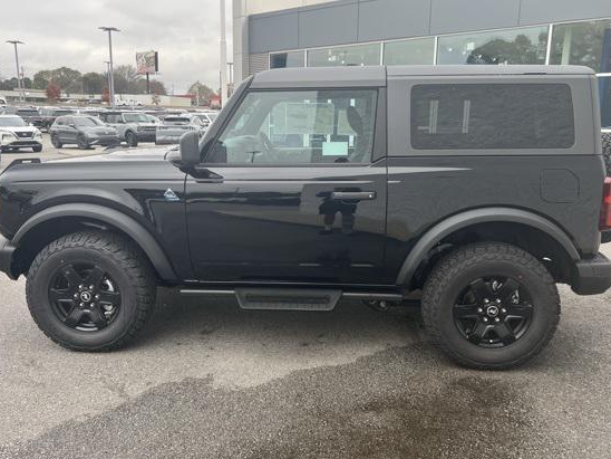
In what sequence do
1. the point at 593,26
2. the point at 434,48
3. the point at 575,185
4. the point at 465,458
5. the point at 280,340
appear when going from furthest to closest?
the point at 434,48 > the point at 593,26 > the point at 280,340 > the point at 575,185 > the point at 465,458

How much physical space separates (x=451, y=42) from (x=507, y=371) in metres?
11.6

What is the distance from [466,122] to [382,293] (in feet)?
4.00

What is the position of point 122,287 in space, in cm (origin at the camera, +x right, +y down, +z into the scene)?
(-123, 39, 361)

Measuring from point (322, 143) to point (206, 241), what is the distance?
990 millimetres

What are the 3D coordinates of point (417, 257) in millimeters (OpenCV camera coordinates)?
(698, 174, 3394)

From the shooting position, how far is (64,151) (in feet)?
75.0

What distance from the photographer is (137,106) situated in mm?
72703

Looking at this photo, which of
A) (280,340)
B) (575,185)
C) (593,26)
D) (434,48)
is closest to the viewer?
(575,185)

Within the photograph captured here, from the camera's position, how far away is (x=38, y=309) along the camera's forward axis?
3.67m

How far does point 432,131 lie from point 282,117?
95cm

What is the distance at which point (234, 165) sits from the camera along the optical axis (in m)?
3.52

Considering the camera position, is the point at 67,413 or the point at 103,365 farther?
the point at 103,365

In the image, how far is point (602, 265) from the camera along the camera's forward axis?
337 cm

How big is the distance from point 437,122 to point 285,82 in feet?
3.27

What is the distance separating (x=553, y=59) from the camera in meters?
12.1

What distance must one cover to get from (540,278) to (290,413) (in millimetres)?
1721

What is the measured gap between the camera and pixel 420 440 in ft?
9.05

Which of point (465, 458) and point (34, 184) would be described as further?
point (34, 184)

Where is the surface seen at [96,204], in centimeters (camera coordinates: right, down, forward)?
(-140, -16, 361)

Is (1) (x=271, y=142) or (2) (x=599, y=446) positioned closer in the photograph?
(2) (x=599, y=446)

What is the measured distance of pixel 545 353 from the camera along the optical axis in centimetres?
380

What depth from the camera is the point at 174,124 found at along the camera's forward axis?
90.1 feet
